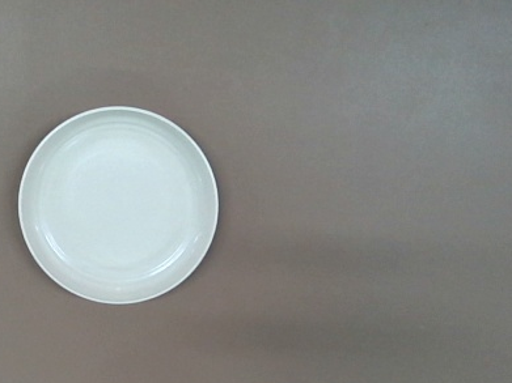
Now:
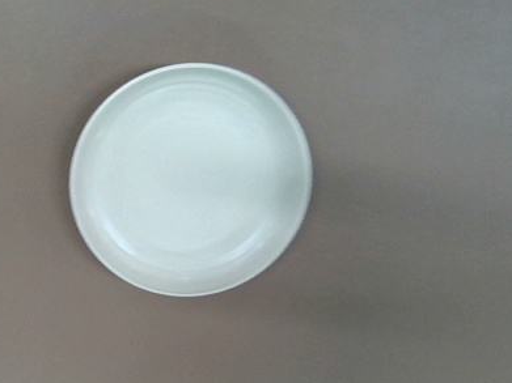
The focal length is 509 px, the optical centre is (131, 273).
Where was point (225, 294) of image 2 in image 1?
[165, 301]
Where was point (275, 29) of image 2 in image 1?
[173, 76]
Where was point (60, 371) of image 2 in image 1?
out of view
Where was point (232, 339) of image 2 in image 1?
[177, 342]
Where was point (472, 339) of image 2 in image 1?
[388, 323]
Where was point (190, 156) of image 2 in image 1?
[118, 183]
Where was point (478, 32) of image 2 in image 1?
[334, 65]
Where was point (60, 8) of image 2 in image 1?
[0, 75]
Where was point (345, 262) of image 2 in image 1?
[263, 263]
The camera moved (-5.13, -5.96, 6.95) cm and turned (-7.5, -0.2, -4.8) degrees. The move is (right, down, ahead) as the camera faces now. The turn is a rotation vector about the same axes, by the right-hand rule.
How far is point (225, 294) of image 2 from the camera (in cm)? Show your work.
In image 1: (165, 301)
Lens distortion: small
Corrected for the turn = (165, 301) rotated by (7.5, 0.2, 4.8) degrees = (167, 237)
Shift in x = 167 - 225 = -58 px
Pixels from centre = 167 - 131 = 36 px
Depth = (focal length * move right - pixels from centre * move ahead) / shift = (509 * (-5.13) - 36 * 6.95) / (-58) = (-2611.17 - 250.2) / (-58) = -2861.37 / (-58) = 49.3 cm
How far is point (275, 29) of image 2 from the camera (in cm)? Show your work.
In image 1: (173, 76)
Lens distortion: small
Corrected for the turn = (173, 76) rotated by (7.5, 0.2, 4.8) degrees = (198, -1)
Shift in x = 198 - 275 = -77 px
Pixels from centre = 198 - 131 = 67 px
Depth = (focal length * move right - pixels from centre * move ahead) / shift = (509 * (-5.13) - 67 * 6.95) / (-77) = (-2611.17 - 465.65) / (-77) = -3076.82 / (-77) = 40.0 cm
